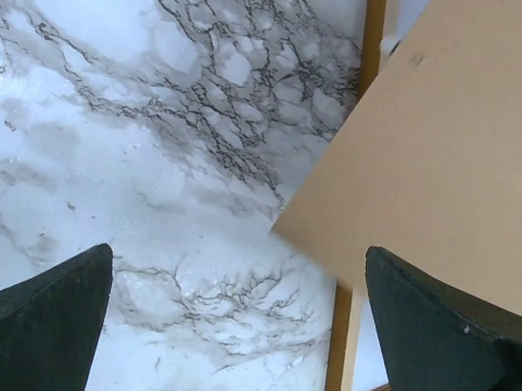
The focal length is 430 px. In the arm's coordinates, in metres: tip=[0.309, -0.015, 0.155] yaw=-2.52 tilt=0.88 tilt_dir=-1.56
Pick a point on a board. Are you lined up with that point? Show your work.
Board: pixel (493, 131)
Where the gripper would land if lowered vertically: (116, 197)
Offset right in the image ~ 0.116 m
Offset up in the image ~ 0.041 m
Image right, in the arm's axes = (cos(yaw), sin(yaw)) = (cos(-2.52), sin(-2.52)) = (-0.813, -0.582)
Image up, in the arm's axes = (-sin(yaw), cos(yaw)) = (0.582, -0.813)
Move = offset right * image right + offset up * image up = 0.116 * (-0.813, -0.582) + 0.041 * (0.582, -0.813) = (-0.070, -0.101) m
Goal = tip + move = (0.309, -0.015) + (-0.070, -0.101) = (0.239, -0.116) m
Length of the move = sqrt((-0.070)**2 + (-0.101)**2) = 0.123 m
Lined up (within 0.02 m)? 0.123 >= 0.02, so no
